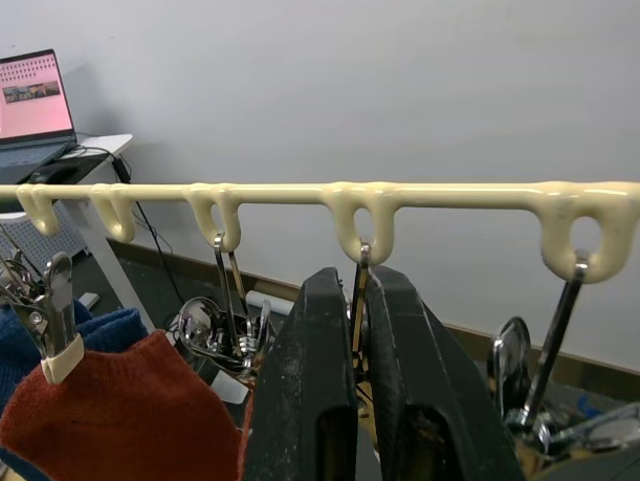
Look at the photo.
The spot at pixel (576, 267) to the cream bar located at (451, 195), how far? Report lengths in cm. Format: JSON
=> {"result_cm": 3.1}
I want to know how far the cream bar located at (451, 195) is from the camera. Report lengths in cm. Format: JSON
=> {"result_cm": 8.6}
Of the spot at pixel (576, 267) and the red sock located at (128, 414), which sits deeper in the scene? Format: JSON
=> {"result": "red sock located at (128, 414)"}
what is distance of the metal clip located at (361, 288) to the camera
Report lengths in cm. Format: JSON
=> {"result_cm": 9.8}
